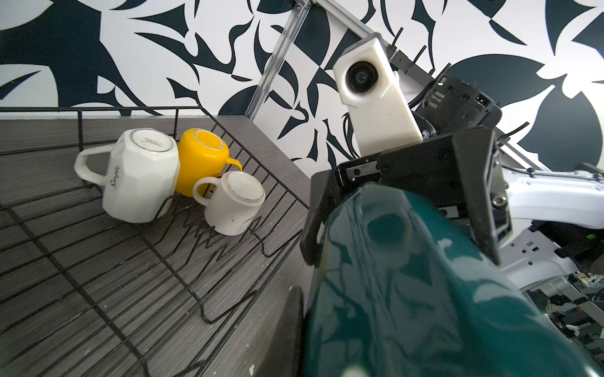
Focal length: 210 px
what's the gap in depth from the cream faceted mug at (x=140, y=176) to the spot at (x=226, y=316)
In millimetres, please.
Answer: The spot at (x=226, y=316) sits 47 mm further back.
what's the gap in depth from the spot at (x=116, y=233) to the spot at (x=128, y=11)
In millimetres, please.
Answer: The spot at (x=128, y=11) sits 86 mm further back.
what's the gap in depth from the spot at (x=488, y=193) to the spot at (x=396, y=29)
In millimetres, please.
Answer: The spot at (x=396, y=29) sits 511 mm further back.
Quick one: depth of the spot at (x=218, y=148) in millimetres?
Answer: Its depth is about 374 mm.
Looking at this photo, what's the depth of the spot at (x=60, y=14) in millimetres?
Answer: 332 mm from the camera.
How far apart, point to point, are the spot at (x=128, y=11) and the spot at (x=218, y=148) in millimetres?
Answer: Roughly 298 mm.
